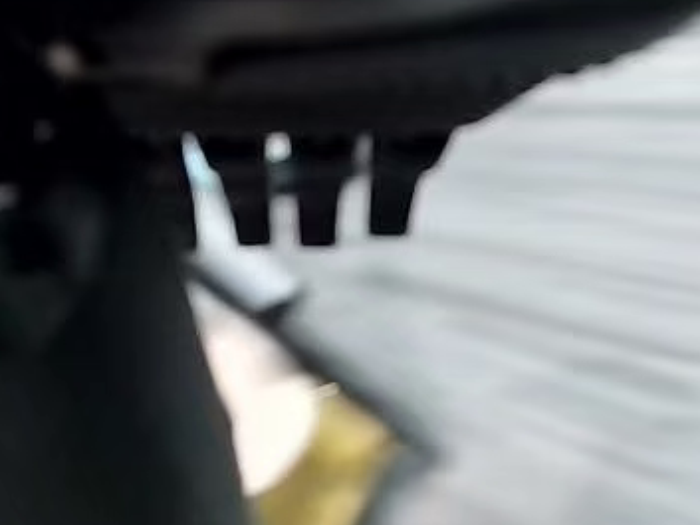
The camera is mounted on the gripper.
Taking depth into account, the surface at 338,312 and the surface at 669,137 are 17.0 inches apart.
From the viewpoint of this photo, the surface at 159,339 is 2.8 inches away.
The estimated distance from the surface at 451,169 to the surface at 607,90 is 8.1 inches.
Taking depth into account, the surface at 159,339 and the surface at 699,512 are 21.7 inches apart.
The estimated depth of the surface at 451,169 from the camera is 31.4 inches.
The estimated depth of the surface at 699,512 from the camera is 19.5 inches.
In camera coordinates, the surface at 669,137 has a depth of 25.4 inches.
